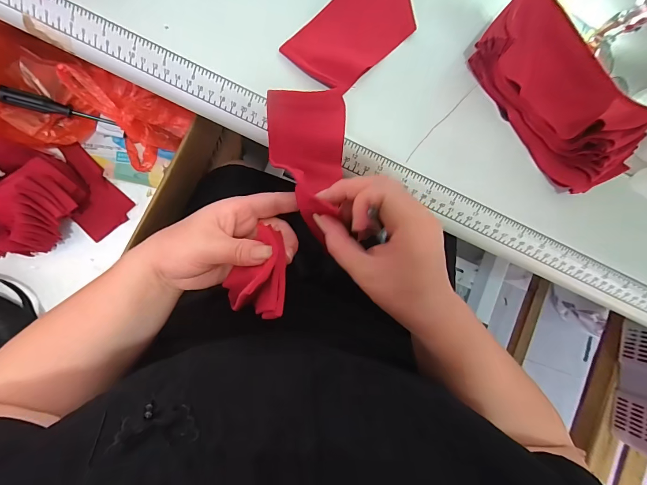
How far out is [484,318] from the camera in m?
1.05

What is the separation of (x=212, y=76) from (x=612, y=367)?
86.0 cm

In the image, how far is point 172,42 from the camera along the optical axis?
0.26 meters

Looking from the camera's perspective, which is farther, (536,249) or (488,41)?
(536,249)

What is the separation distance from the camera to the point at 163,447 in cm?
16.8

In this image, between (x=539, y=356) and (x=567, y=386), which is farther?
(x=539, y=356)

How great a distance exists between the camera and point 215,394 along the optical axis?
202 millimetres

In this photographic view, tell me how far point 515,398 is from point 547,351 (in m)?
1.18

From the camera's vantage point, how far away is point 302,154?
11.77 inches

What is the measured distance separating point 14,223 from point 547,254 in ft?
2.13

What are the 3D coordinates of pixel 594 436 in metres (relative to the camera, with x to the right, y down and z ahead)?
(0.531, 0.384, 0.702)

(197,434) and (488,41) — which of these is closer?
(197,434)

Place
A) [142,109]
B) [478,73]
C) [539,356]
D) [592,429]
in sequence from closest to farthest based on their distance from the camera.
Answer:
[478,73]
[142,109]
[592,429]
[539,356]

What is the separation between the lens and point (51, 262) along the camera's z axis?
1.652 ft

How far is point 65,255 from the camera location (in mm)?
509

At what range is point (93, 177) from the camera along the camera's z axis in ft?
1.69

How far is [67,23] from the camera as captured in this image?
0.25 m

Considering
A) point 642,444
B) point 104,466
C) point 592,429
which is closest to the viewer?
point 104,466

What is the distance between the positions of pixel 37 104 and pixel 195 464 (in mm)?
539

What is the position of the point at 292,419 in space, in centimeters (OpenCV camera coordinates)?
(-1.9, 10.7, 20.0)

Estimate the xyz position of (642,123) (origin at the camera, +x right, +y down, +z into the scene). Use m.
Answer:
(0.264, -0.099, 0.299)

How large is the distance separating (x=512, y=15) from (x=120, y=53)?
12.72 inches

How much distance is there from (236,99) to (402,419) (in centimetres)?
27.5
